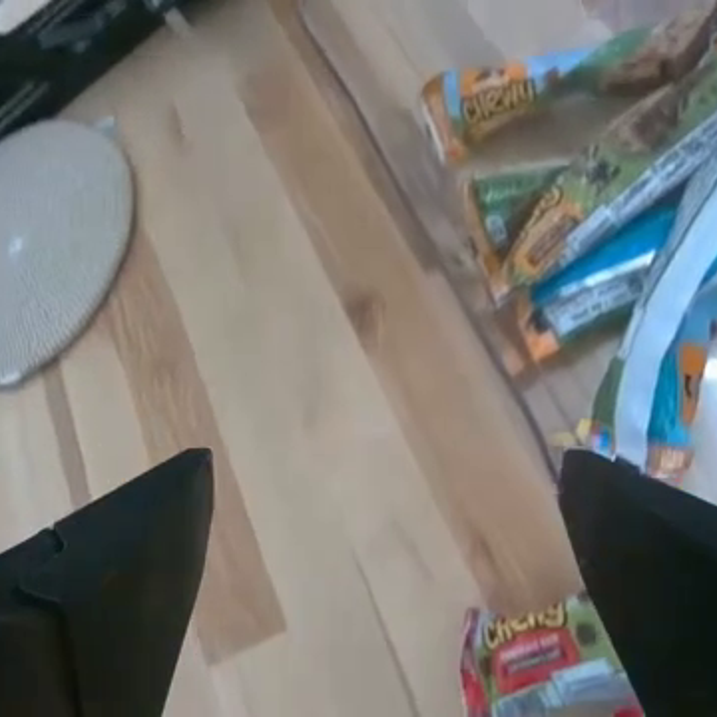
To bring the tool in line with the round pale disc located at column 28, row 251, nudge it left.
